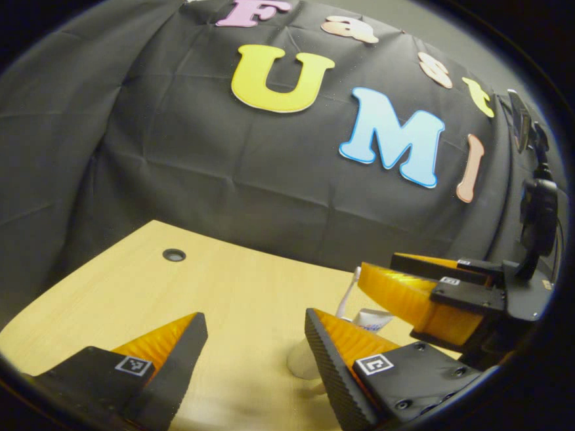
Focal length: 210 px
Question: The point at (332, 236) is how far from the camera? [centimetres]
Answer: 71.9 centimetres

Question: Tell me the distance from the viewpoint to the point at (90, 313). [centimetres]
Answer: 19.3 centimetres

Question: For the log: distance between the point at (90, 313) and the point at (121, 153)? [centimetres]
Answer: 68.0 centimetres

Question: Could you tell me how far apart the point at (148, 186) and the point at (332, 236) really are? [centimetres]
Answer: 69.2 centimetres

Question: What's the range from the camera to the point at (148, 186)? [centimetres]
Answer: 63.1 centimetres

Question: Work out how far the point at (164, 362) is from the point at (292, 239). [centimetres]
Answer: 65.5 centimetres

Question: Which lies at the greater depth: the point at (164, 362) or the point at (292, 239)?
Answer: The point at (292, 239)

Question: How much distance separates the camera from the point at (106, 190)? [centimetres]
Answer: 61.5 centimetres

